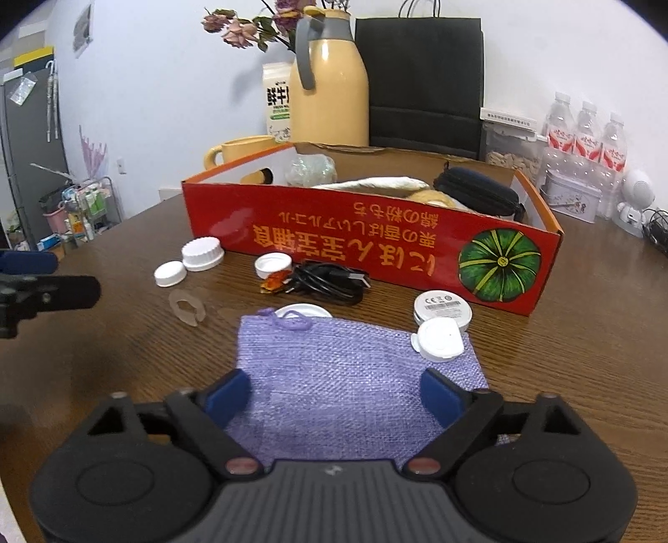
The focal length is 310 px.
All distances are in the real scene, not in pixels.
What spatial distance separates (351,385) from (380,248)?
0.109 m

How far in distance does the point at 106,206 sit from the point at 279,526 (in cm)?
193.3

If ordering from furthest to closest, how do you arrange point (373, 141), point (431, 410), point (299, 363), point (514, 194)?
1. point (373, 141)
2. point (514, 194)
3. point (299, 363)
4. point (431, 410)

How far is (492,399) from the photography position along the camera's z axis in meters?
0.084

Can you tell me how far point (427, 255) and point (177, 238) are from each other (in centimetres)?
28.0

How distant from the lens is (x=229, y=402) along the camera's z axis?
108mm

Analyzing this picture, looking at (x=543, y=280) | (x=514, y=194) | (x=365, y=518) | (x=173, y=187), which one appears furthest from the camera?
(x=173, y=187)

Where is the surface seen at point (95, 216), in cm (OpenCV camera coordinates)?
(-129.5, -46.0, 127.2)

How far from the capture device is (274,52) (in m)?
0.620

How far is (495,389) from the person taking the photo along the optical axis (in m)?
0.155

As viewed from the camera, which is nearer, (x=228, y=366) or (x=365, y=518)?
(x=365, y=518)

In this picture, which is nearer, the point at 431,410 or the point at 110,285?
the point at 431,410

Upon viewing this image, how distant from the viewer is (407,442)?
0.119m

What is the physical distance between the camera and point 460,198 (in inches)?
8.97

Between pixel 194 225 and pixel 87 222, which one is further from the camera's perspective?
pixel 87 222

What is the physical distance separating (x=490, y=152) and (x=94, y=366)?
60.6cm

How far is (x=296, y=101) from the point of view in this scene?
43.0cm

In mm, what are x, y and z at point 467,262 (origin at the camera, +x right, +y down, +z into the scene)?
(91, -27, 198)

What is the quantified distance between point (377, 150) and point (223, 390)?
380 millimetres

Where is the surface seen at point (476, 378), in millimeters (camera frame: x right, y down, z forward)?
(79, 42, 156)

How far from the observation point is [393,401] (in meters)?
0.140

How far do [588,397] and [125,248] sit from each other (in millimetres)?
472

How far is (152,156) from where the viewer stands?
1.067 metres
